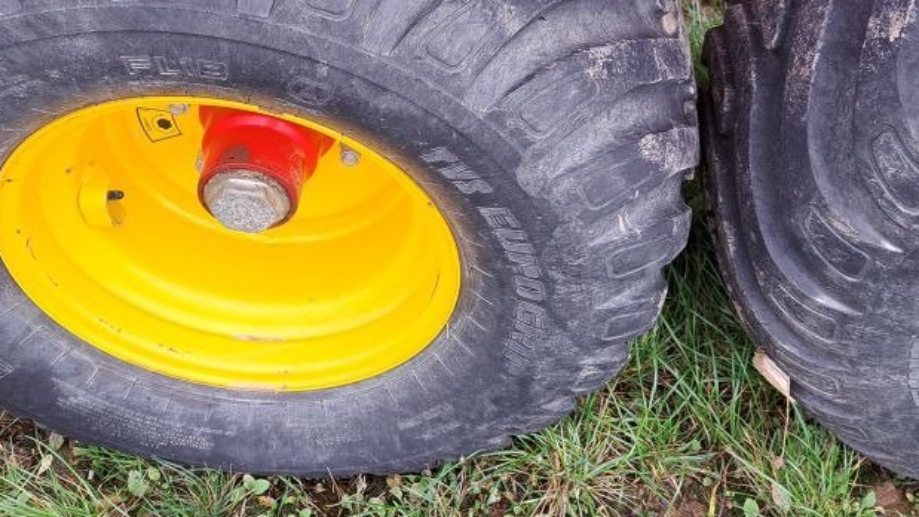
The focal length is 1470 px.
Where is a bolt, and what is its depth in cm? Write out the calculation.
Position in the image: (247, 199)
Opposite edges: (204, 190), (290, 210)
Apparent size = √((290 − 204)² + (210 − 190)²) = 88 px
Actual size ≈ 11.8 cm
Distance from the camera = focal length × actual size / apparent size = 1470 × 11.8 / 88 = 197.1 cm
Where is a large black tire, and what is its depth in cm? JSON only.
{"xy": [276, 0], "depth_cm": 163.9}
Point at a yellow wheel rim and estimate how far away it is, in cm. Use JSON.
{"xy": [210, 275], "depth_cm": 219.9}
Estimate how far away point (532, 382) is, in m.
1.95
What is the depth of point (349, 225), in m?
2.18
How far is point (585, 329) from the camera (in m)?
1.88
